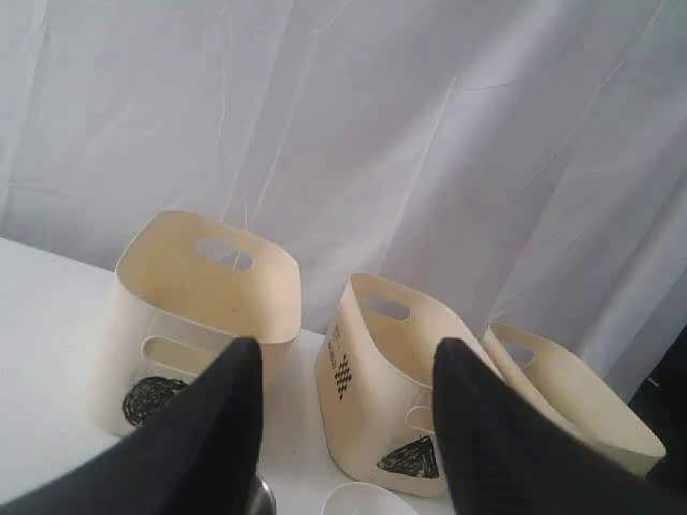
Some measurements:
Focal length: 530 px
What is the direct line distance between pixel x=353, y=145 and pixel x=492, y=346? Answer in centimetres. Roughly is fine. 34 centimetres
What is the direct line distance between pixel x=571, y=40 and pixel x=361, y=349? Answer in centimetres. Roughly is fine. 54 centimetres
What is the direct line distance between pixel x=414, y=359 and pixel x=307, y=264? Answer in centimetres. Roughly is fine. 22 centimetres
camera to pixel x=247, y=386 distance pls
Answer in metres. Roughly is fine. 0.12 metres
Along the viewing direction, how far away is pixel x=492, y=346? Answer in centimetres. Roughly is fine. 72 centimetres
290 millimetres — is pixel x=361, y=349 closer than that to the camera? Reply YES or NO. NO
